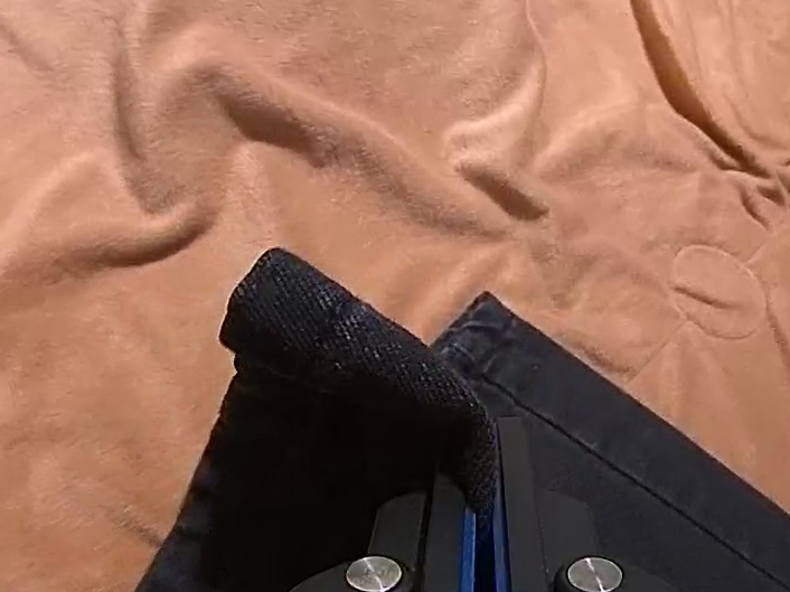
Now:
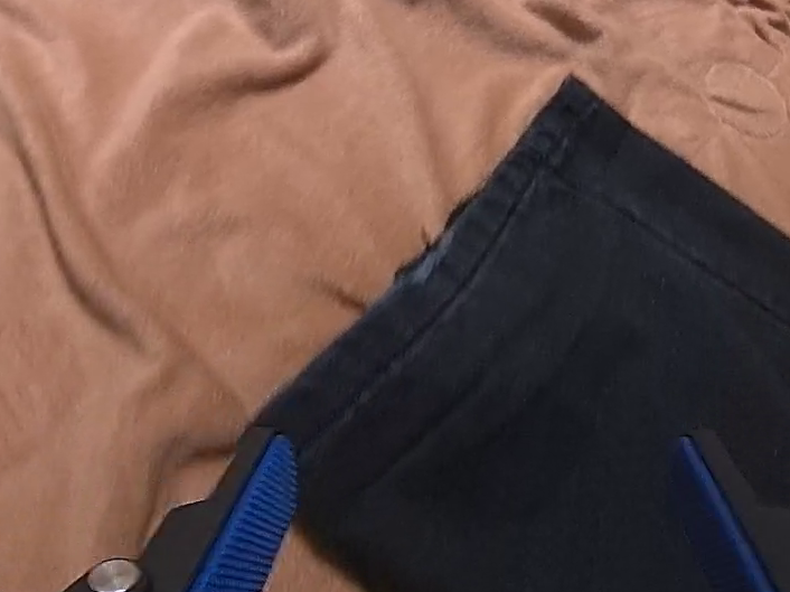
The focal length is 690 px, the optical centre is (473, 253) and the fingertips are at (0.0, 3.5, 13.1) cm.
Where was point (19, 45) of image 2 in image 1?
out of view
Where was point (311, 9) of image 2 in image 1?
[193, 167]
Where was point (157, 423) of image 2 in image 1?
out of view
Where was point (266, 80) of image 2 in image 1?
[128, 253]
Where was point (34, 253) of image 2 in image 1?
out of view
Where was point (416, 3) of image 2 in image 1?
[323, 164]
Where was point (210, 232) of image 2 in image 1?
[31, 437]
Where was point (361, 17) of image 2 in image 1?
[254, 179]
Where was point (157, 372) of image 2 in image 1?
out of view
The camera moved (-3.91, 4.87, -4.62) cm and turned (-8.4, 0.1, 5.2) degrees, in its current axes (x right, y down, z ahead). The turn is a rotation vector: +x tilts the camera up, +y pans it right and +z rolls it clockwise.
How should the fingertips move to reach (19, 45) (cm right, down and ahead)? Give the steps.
Match in image 1: out of view, so can't triangulate
Estimated depth ~ 23.4 cm
Right of the camera ~ -19.1 cm
Down from the camera ~ -8.7 cm
From the fingertips = (right, down, depth) - fingertips = (-19.1, -8.7, 23.4) - (0.0, 3.5, 13.1) = (-19.1, -12.2, 10.3) cm
Would closing now pinch that exact spot? no
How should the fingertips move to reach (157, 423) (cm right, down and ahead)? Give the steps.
Match in image 1: out of view, so can't triangulate
Estimated depth ~ 17.0 cm
Right of the camera ~ -8.6 cm
Down from the camera ~ 4.6 cm
From the fingertips = (right, down, depth) - fingertips = (-8.6, 4.6, 17.0) - (0.0, 3.5, 13.1) = (-8.6, 1.1, 3.9) cm
Would closing now pinch that exact spot? no
